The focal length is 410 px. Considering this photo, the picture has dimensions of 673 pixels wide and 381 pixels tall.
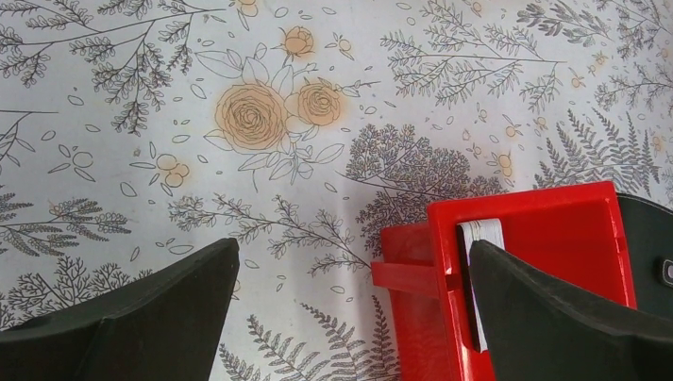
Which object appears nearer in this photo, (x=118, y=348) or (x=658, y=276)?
(x=118, y=348)

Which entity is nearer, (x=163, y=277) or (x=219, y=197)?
(x=163, y=277)

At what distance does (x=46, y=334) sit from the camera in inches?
2.57

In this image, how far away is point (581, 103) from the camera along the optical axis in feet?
1.06

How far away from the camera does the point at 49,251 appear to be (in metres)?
0.19

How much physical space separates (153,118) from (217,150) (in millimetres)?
35

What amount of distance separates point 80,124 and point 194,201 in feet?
0.21

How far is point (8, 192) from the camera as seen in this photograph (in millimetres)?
190

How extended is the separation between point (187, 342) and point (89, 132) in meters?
0.14

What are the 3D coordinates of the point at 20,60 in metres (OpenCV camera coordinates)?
(-0.147, -0.061, 0.198)

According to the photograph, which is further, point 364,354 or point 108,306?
point 364,354

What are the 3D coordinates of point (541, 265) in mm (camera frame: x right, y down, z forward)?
(122, 45, 233)

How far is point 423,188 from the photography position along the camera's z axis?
0.26 metres

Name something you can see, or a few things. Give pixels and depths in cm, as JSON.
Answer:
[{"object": "tray", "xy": [555, 240], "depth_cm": 22.5}]

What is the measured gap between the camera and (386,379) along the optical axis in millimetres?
235

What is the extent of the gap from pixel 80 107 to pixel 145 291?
5.84 inches

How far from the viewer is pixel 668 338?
2.31 inches

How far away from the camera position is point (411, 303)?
0.21 meters
